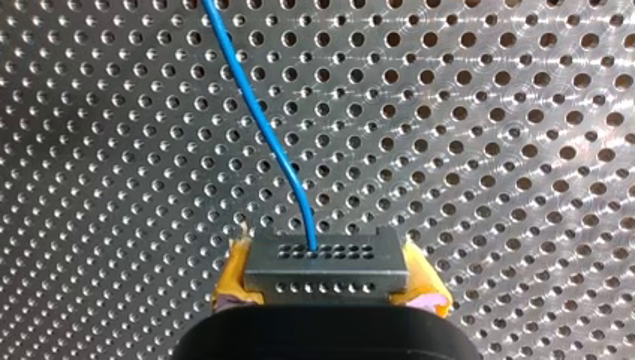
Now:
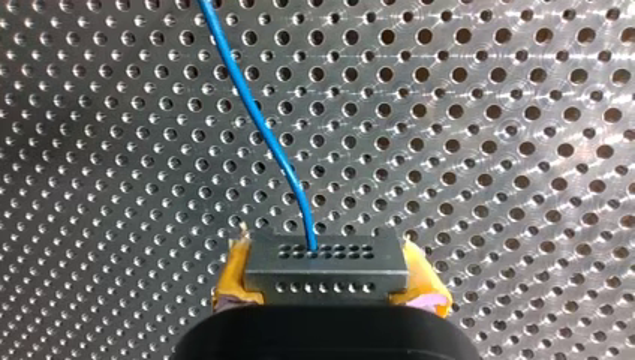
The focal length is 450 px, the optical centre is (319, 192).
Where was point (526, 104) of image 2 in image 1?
[529, 107]
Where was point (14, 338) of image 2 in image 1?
[20, 330]
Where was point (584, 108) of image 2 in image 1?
[587, 112]
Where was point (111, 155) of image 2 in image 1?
[118, 152]
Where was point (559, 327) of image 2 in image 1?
[558, 326]
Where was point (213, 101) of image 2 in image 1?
[219, 100]
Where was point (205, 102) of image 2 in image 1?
[212, 101]
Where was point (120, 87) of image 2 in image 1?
[127, 85]
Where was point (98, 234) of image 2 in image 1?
[104, 229]
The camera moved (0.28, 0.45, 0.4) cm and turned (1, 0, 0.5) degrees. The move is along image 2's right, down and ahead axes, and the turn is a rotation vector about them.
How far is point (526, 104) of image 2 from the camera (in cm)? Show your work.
Match in image 1: (529, 107)
Lens distortion: small
Corrected for the turn = (529, 107) rotated by (-1, 0, -0.5) degrees = (528, 113)
Disparity in y = 113 − 104 = 9 px, too small to triangulate
Estimated depth ≈ 24.7 cm
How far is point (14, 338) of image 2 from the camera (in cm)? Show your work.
Match in image 1: (20, 330)
Lens distortion: small
Corrected for the turn = (20, 330) rotated by (-1, 0, -0.5) degrees = (20, 341)
Disparity in x = 20 − 14 = 6 px, too small to triangulate
Estimated depth ≈ 40.8 cm
